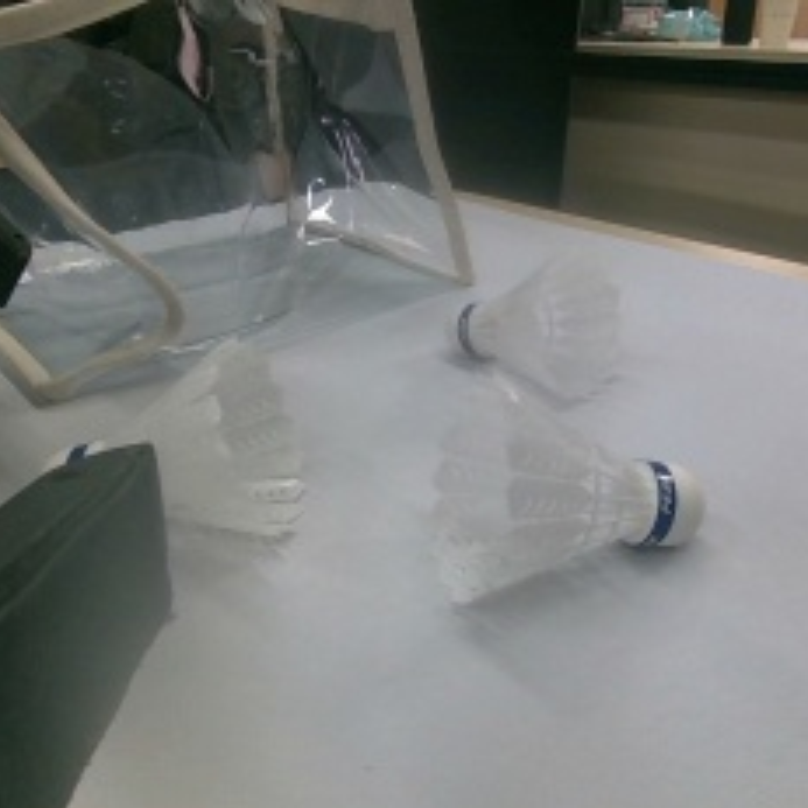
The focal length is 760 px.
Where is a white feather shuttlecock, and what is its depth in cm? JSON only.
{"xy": [197, 421], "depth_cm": 21.5}
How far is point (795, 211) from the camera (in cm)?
160.0
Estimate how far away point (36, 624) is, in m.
0.063
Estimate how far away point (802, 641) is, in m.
0.201
